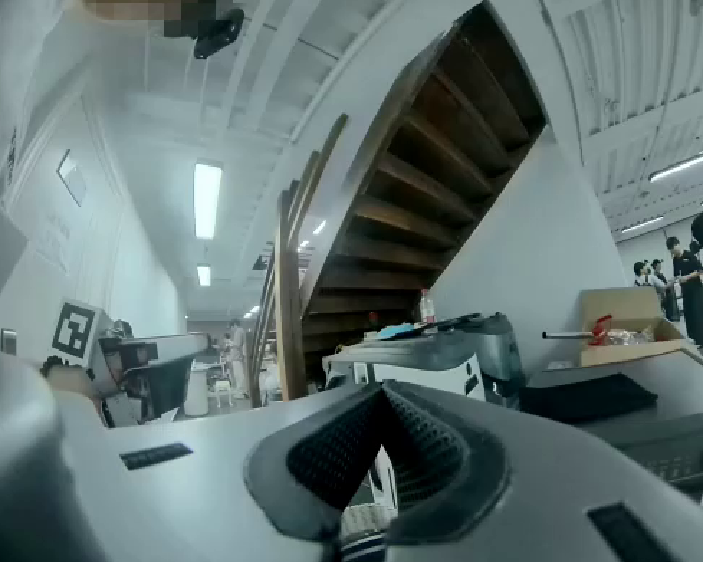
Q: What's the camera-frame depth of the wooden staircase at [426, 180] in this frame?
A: Approximately 126cm.
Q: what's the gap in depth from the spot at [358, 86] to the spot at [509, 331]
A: Approximately 29cm.
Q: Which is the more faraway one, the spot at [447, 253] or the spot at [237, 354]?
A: It's the spot at [237, 354].
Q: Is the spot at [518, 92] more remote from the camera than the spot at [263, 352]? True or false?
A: false
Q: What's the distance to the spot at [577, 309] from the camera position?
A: 109cm from the camera.
